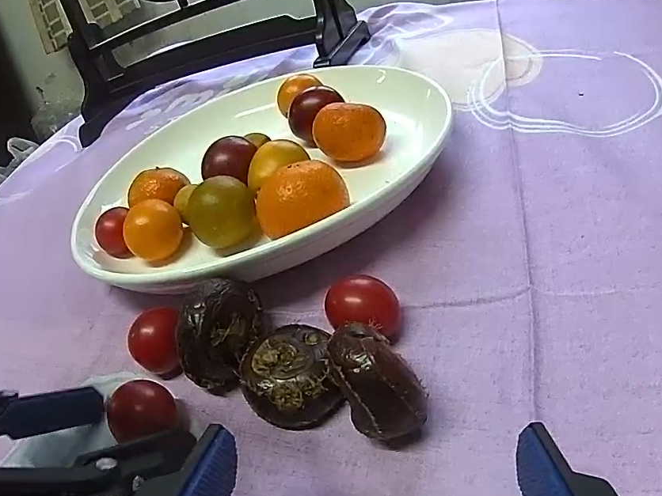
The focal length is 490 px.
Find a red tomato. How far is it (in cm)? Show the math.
Position in the image: (355, 300)
Edges: (325, 296), (400, 312)
Size in the image = sqrt((400 - 325)^2 + (312 - 296)^2) = 77 px
Real size ≈ 3.0 cm
Distance from the camera = focal length * real size / size in the image = 490 * 3.0 / 77 = 19.1 cm
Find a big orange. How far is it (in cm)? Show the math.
Position in the image: (302, 193)
Edges: (257, 212), (340, 176)
Size in the image = sqrt((340 - 257)^2 + (212 - 176)^2) = 90 px
Real size ≈ 4.3 cm
Distance from the camera = focal length * real size / size in the image = 490 * 4.3 / 90 = 23.4 cm
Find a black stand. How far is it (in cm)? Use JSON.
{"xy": [337, 32], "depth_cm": 44.2}
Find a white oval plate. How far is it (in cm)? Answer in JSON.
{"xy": [416, 111], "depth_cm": 30.4}
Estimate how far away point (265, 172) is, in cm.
25.1
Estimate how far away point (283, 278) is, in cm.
24.3
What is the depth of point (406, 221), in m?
0.25
